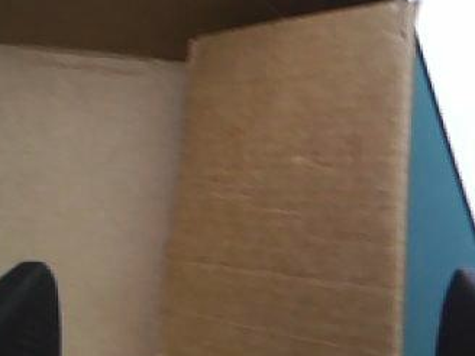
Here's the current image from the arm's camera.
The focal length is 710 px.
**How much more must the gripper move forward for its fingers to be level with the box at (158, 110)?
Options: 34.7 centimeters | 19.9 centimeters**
19.9 centimeters

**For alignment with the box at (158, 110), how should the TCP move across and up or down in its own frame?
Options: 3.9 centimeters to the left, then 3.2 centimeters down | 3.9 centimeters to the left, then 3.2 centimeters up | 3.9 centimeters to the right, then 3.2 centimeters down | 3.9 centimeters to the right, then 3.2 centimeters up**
3.9 centimeters to the left, then 3.2 centimeters down

